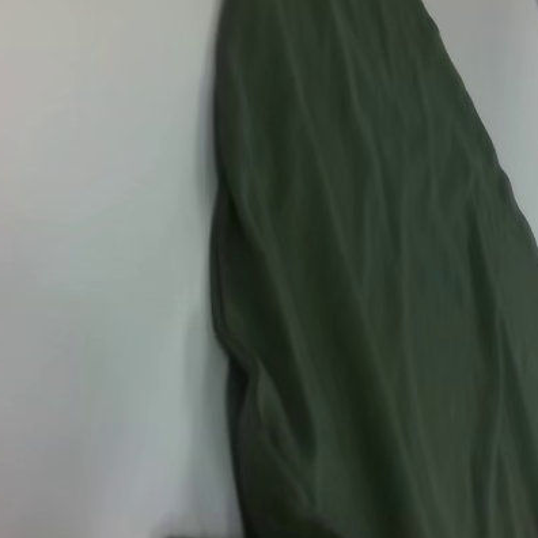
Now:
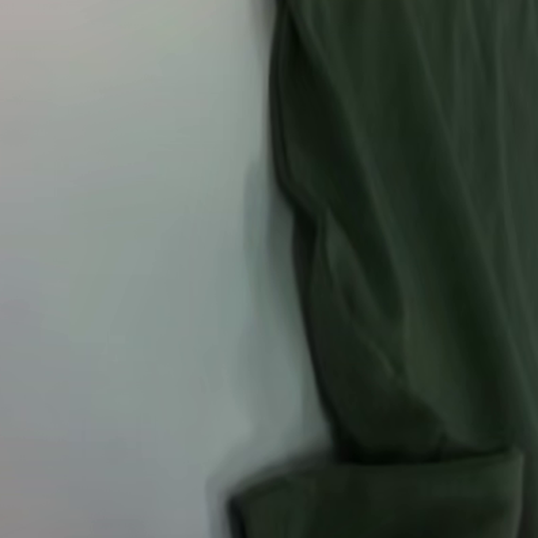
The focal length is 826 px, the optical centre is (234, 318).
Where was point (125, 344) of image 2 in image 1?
[78, 475]
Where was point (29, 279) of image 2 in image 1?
[1, 417]
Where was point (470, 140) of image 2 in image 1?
[380, 298]
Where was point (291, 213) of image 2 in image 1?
[224, 360]
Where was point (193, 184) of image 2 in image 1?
[143, 334]
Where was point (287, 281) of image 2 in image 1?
[218, 421]
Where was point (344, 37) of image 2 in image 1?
[275, 212]
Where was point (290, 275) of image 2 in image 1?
[221, 414]
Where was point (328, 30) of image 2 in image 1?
[261, 207]
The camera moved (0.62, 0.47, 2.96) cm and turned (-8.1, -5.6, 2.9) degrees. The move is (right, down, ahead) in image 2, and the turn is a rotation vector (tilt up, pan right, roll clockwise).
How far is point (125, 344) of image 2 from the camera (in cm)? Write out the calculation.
Same point in image 1: (78, 475)
Lens distortion: small
Corrected for the turn = (78, 475) rotated by (8.1, 5.6, -2.9) degrees = (167, 361)
Shift in x = 167 - 125 = 42 px
Pixels from centre = 167 - 234 = -67 px
Depth = (focal length * move right - pixels from centre * move ahead) / shift = (826 * 0.62 - (-67) * 2.96) / 42 = (512.12 - (-198.32)) / 42 = 710.44 / 42 = 16.9 cm
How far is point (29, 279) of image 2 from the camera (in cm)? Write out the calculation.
Same point in image 1: (1, 417)
Lens distortion: small
Corrected for the turn = (1, 417) rotated by (8.1, 5.6, -2.9) degrees = (90, 308)
Shift in x = 90 - 29 = 61 px
Pixels from centre = 90 - 234 = -144 px
Depth = (focal length * move right - pixels from centre * move ahead) / shift = (826 * 0.62 - (-144) * 2.96) / 61 = (512.12 - (-426.24)) / 61 = 938.36 / 61 = 15.4 cm
